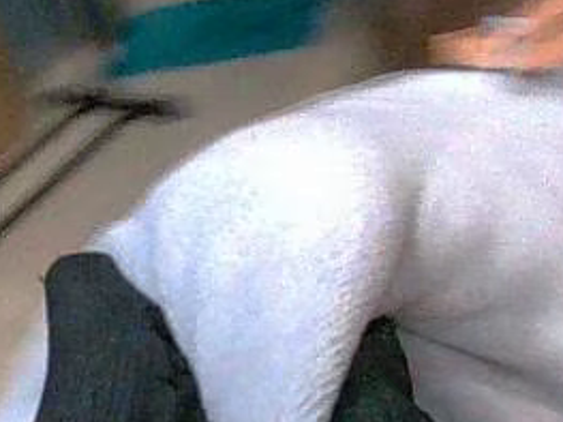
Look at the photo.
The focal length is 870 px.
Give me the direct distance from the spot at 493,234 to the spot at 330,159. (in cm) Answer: 3.2 centimetres
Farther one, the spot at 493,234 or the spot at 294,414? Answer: The spot at 493,234
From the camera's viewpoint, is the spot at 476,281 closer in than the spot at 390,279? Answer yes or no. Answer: No
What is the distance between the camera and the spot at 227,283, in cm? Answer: 7.2 centimetres
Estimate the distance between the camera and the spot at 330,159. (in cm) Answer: 7.8 centimetres
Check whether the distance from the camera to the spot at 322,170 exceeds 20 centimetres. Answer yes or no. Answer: No
